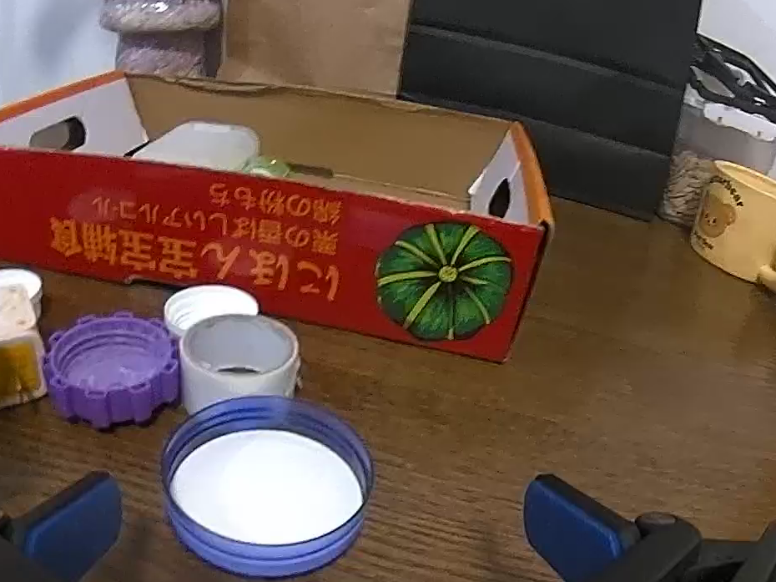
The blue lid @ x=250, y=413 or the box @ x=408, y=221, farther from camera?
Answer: The box
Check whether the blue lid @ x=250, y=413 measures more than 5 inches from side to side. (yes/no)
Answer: No
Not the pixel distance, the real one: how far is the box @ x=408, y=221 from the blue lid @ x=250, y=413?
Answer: 10.5 centimeters
